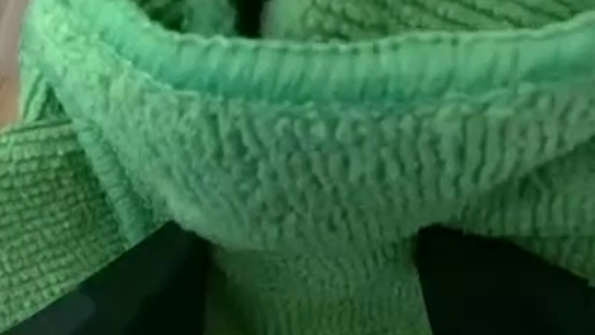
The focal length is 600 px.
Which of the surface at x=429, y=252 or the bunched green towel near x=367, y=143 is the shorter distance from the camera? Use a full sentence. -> Weighing the surface at x=429, y=252 against the bunched green towel near x=367, y=143 for camera distance, the nearer is the bunched green towel near x=367, y=143.
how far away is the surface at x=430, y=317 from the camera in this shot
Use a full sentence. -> The distance from the camera to the surface at x=430, y=317 is 10.1 cm.
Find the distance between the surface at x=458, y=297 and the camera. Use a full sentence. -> From the viewpoint of this photo, the surface at x=458, y=297 is 9.0 cm away.
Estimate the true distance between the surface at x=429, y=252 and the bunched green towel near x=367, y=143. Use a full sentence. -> The straight-line distance between the surface at x=429, y=252 and the bunched green towel near x=367, y=143 is 3.0 cm.
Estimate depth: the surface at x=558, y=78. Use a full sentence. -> The surface at x=558, y=78 appears at a camera distance of 7.2 cm.
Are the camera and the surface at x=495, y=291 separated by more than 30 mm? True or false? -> True.
